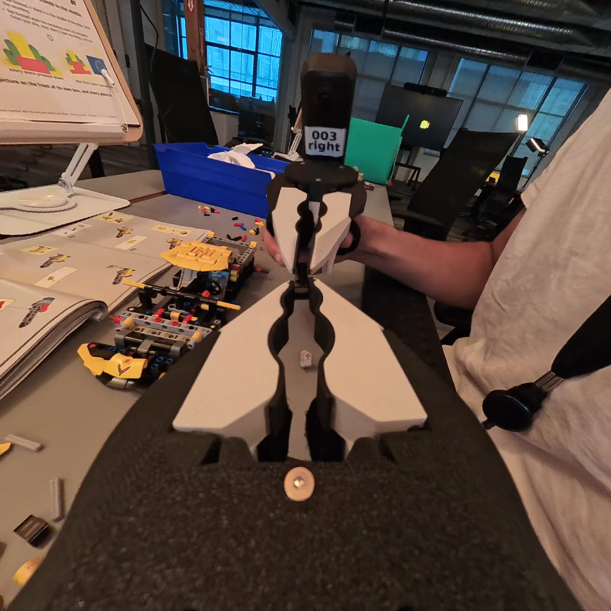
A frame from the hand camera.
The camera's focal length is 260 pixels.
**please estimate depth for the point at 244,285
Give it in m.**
0.36 meters.

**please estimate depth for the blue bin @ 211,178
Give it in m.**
0.58 meters.

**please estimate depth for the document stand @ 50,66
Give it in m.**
0.36 meters.

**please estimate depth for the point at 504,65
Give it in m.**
4.86 meters.

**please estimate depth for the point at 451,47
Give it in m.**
4.77 meters.

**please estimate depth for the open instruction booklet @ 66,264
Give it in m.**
0.32 meters.

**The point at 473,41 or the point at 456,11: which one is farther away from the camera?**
The point at 473,41.

